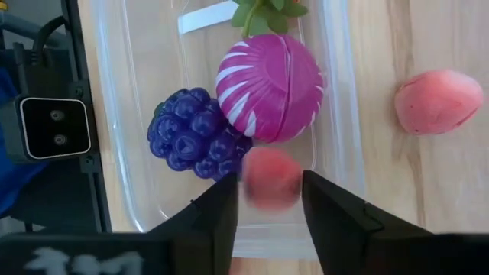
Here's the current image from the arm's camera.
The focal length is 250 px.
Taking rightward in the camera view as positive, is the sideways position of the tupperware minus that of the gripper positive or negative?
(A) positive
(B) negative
B
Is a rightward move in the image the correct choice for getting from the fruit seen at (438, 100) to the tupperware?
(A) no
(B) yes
A
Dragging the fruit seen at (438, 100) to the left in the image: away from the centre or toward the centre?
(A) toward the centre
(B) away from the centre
A
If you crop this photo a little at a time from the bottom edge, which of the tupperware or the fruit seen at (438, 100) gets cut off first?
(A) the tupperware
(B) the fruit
B
